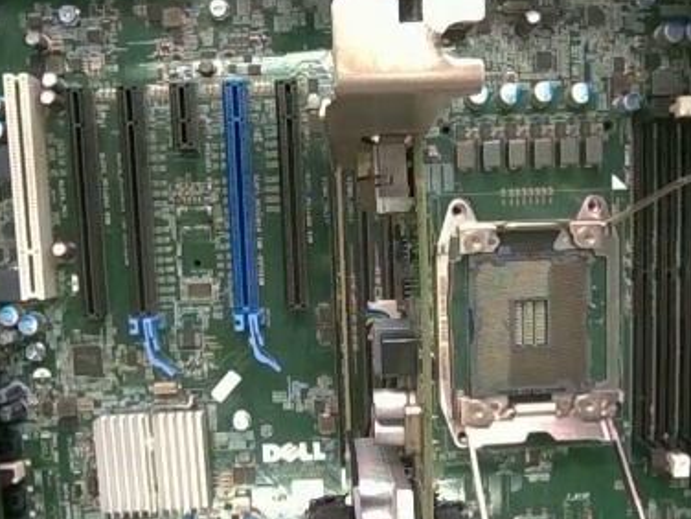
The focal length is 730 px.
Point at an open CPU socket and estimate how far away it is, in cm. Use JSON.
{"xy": [530, 321], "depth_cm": 29.8}
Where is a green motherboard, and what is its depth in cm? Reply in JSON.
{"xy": [181, 243], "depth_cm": 29.1}
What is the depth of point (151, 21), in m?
0.28
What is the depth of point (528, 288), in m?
0.30
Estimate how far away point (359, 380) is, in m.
0.30
